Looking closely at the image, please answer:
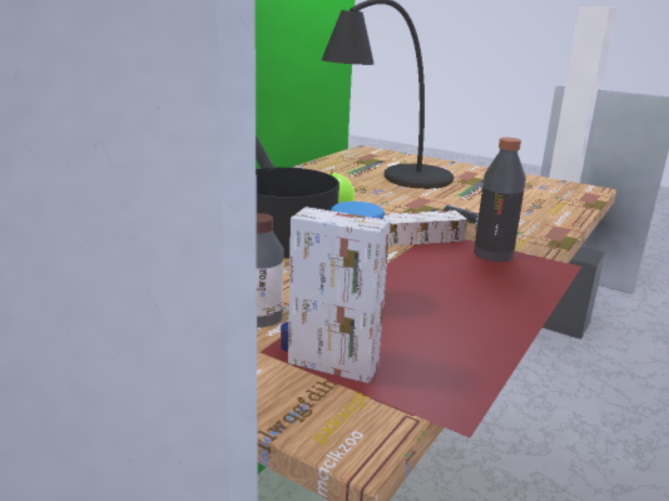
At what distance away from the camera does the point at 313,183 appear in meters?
1.006

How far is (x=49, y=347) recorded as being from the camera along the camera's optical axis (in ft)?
1.079

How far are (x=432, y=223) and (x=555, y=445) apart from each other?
1205 mm

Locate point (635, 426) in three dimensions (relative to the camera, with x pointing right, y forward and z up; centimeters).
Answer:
(95.4, 195.4, -55.7)

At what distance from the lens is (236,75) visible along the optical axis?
214mm

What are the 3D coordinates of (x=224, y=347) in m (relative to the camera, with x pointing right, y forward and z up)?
(-0.045, 0.248, -0.040)

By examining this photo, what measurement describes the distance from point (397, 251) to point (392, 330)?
247 millimetres

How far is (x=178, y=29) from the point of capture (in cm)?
21.0

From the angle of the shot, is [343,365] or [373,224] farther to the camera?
[343,365]

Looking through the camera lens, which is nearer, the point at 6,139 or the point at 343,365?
the point at 6,139

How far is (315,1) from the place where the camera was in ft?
4.534

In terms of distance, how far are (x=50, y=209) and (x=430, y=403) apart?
409 mm

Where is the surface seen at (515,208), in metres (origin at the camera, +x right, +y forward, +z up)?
(0.263, 0.887, 0.061)

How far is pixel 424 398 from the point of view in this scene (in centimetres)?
59.1

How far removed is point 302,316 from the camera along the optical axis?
609 mm

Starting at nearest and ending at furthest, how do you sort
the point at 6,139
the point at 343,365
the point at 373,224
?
the point at 6,139
the point at 373,224
the point at 343,365

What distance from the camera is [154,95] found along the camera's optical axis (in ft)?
0.742

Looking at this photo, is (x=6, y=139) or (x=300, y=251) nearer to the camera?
(x=6, y=139)

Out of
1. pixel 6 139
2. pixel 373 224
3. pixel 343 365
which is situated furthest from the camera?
pixel 343 365

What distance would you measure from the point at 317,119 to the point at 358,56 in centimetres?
43.1

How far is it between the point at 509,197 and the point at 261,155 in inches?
16.67

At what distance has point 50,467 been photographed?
1.223 feet

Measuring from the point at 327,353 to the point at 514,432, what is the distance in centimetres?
147.4
